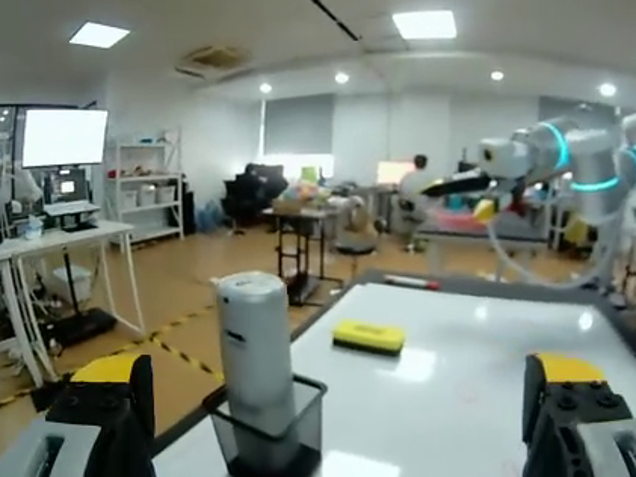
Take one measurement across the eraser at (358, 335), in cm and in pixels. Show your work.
Real span ≈ 11.3 cm
Opposite edges: (332, 331), (404, 344)
Apparent span = √((404 - 332)² + (344 - 331)²) = 73 px
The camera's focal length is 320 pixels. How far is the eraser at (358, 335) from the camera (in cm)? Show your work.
Depth = focal length · real span / apparent span = 320 · 11.3 / 73 = 49.5 cm
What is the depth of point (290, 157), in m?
5.429
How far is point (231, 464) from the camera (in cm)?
21.2
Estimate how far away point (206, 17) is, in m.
2.549
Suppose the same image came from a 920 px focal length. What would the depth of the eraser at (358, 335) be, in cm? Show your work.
Depth = focal length · real span / apparent span = 920 · 11.3 / 73 = 142.4 cm
